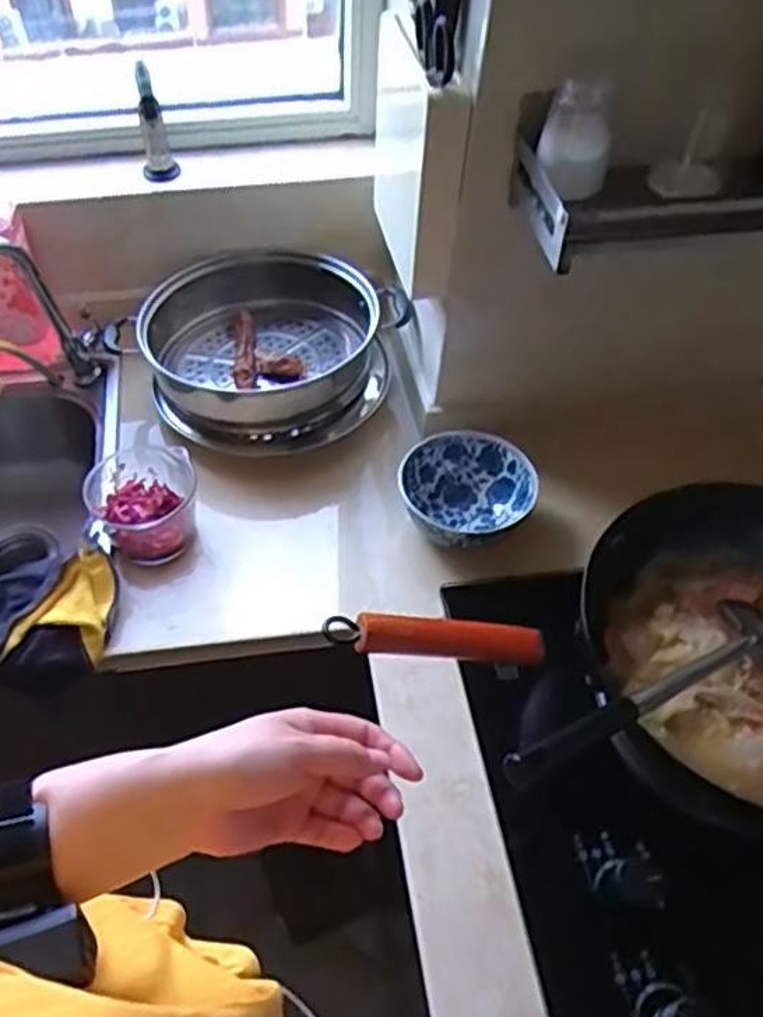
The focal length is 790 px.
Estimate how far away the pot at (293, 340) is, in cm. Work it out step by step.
Edges: (137, 317), (410, 317)
True span ≈ 34.3 cm
Span in the image = 410 - 137 = 273 px
Depth = focal length · true span / span in the image = 790 · 34.3 / 273 = 99.3 cm
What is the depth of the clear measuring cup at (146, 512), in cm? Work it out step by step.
Edges: (140, 447), (140, 564)
True span ≈ 12.9 cm
Span in the image = 564 - 447 = 117 px
Depth = focal length · true span / span in the image = 790 · 12.9 / 117 = 87.1 cm
